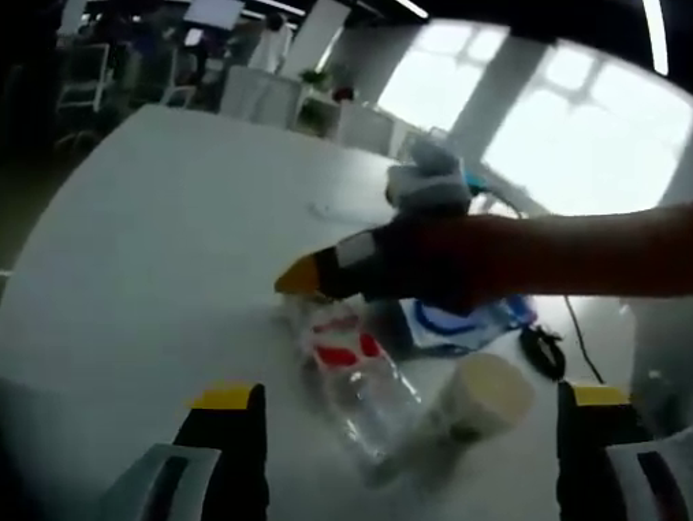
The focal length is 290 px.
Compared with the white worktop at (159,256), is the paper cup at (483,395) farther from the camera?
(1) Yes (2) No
2
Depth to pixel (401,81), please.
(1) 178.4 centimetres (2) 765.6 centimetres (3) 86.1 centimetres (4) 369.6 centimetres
4
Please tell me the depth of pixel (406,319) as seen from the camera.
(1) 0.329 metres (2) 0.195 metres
1
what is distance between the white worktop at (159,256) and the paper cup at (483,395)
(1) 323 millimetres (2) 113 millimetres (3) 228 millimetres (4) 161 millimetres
1
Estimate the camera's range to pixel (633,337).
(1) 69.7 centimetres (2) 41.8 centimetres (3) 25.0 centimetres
1
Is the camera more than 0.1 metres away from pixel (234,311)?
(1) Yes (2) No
1
